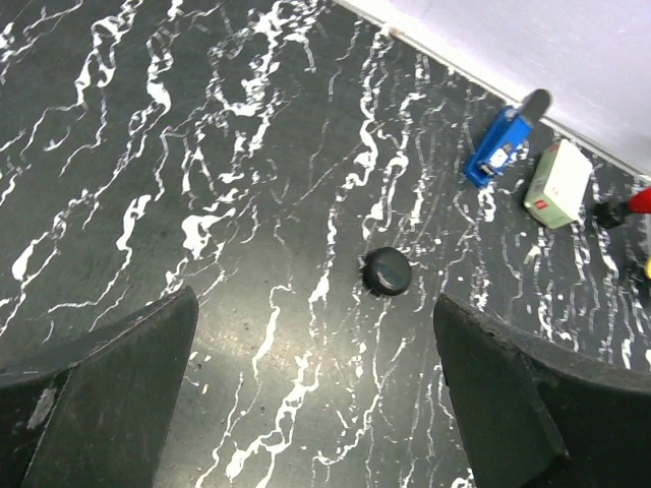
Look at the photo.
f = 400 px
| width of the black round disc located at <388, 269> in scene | 4.9 cm. |
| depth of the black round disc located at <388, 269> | 39.0 cm. |
